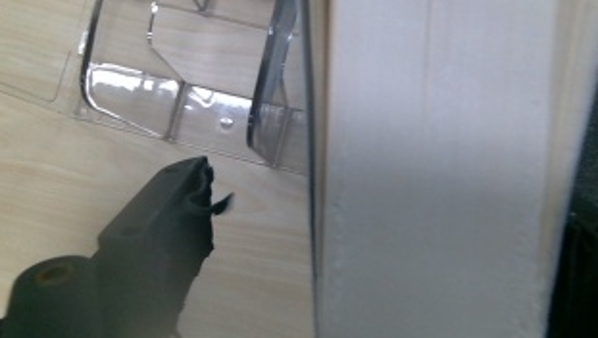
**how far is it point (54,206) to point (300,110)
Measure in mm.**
193 mm or so.

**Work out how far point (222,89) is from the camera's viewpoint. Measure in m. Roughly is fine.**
Roughly 0.31 m.

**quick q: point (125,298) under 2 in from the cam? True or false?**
false

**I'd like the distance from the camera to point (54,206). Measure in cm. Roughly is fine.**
It's 31 cm away.

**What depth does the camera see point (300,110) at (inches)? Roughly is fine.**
Somewhere near 12 in.

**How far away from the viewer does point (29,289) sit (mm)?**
Close to 62 mm.

